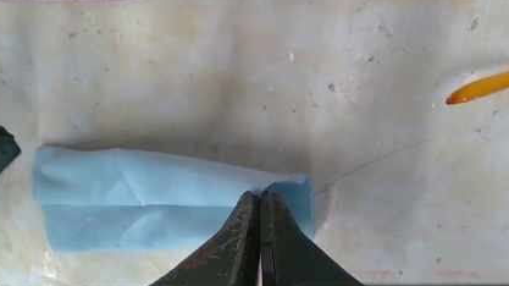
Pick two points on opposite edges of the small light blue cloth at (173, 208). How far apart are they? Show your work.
True span ≈ 4.0 cm
Edges: (173, 155), (173, 247)
Span in the image = 247 − 155 = 92 px
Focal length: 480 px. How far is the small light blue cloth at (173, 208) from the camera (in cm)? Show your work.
Distance = focal length × true span ÷ span in the image = 480 × 4.0 ÷ 92 = 20.9 cm
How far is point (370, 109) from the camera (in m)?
0.168
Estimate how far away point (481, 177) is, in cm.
15.9
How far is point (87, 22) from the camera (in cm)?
20.4
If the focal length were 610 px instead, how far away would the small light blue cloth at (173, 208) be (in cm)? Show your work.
Distance = focal length × true span ÷ span in the image = 610 × 4.0 ÷ 92 = 26.5 cm
